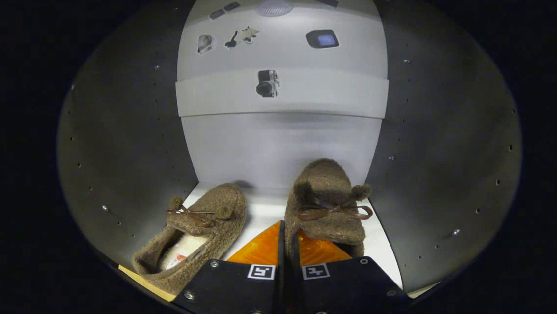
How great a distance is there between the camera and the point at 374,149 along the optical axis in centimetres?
22.9

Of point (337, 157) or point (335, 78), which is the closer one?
point (335, 78)

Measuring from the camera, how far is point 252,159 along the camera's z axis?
259 mm

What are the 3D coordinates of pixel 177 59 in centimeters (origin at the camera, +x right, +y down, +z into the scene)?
(-17.6, -18.9, 18.3)

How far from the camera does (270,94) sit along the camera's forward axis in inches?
8.10

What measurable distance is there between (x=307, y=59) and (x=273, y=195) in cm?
25.3

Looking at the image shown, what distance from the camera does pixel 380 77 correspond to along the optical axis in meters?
0.171

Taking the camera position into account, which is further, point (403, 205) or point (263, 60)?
point (263, 60)

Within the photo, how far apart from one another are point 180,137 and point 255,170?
0.494 ft

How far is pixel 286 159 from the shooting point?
0.824 feet

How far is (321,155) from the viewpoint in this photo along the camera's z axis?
24.1 cm

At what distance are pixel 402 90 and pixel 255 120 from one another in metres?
0.209

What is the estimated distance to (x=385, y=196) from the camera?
0.191 m

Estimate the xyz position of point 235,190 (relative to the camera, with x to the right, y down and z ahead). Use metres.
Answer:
(-0.062, 0.054, 0.218)

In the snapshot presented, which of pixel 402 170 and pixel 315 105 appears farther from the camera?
pixel 315 105

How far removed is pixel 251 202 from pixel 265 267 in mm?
204

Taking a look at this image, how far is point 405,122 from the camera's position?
149 mm

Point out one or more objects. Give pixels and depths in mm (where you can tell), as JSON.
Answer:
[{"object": "white shelf", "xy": [263, 213], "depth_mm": 233}, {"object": "pale band", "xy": [282, 95]}, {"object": "brown fuzzy shoe", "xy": [326, 203]}, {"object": "pale back panel", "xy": [282, 144], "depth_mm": 239}]
